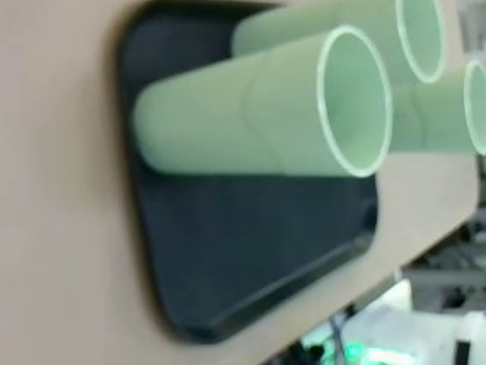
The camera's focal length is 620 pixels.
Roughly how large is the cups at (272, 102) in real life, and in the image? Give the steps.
Actual size ≈ 17.4 cm
Endpoints: (135, 102), (393, 102)
Size in pixels = 393 - 135 = 258 px
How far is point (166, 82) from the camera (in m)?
0.411
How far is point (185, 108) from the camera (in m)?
0.383
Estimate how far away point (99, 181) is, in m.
0.393
